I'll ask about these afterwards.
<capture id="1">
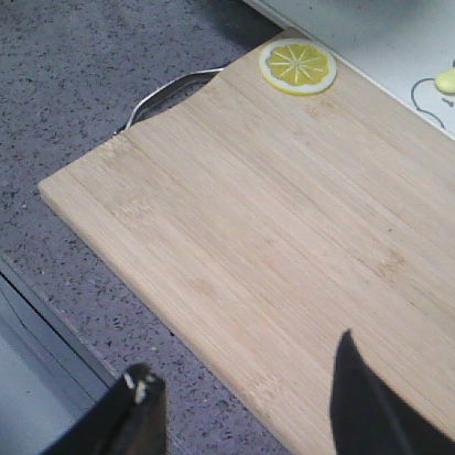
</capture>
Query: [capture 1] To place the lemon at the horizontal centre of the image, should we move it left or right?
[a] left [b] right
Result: [a] left
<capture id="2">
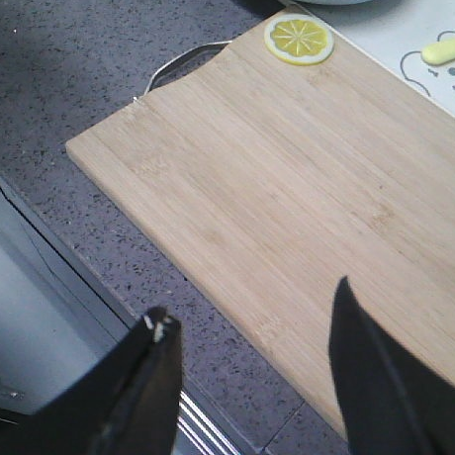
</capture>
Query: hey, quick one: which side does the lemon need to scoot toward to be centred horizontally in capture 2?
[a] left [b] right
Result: [a] left
